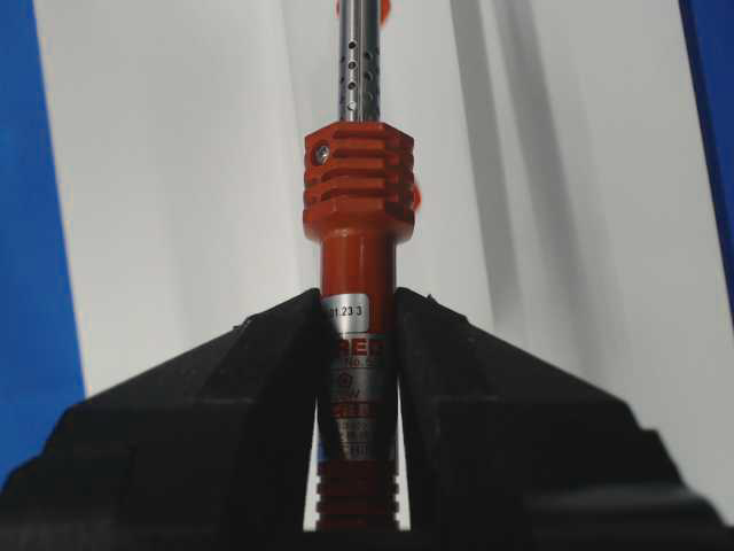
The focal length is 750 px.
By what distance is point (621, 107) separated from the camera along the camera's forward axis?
0.847 ft

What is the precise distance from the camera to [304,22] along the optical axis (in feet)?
0.820

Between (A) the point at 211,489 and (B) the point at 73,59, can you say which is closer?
(A) the point at 211,489

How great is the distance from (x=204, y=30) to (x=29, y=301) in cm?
11.3

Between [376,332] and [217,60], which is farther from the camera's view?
[217,60]

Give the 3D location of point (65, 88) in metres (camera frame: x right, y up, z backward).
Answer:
(-0.104, 0.069, -0.261)

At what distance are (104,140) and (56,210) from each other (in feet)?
0.099

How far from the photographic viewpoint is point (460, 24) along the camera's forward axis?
0.259 metres

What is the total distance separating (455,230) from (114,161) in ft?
0.396

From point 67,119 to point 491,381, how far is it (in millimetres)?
218

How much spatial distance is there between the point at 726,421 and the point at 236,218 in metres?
0.180

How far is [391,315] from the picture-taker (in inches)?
6.07

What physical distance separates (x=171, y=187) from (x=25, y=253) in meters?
0.057

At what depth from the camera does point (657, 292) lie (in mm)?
254

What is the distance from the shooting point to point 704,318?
0.254 metres

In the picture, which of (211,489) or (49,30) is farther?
(49,30)

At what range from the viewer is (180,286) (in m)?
0.257

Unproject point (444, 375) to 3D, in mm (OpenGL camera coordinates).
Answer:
(11, -12, -96)

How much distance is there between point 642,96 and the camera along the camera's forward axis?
25.8 cm

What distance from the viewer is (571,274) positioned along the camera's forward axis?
25.5 cm

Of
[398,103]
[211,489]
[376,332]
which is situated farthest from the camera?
[398,103]

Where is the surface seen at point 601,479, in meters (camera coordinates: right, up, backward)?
(0.023, -0.018, -0.071)

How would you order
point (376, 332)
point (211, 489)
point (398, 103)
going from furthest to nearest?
1. point (398, 103)
2. point (376, 332)
3. point (211, 489)
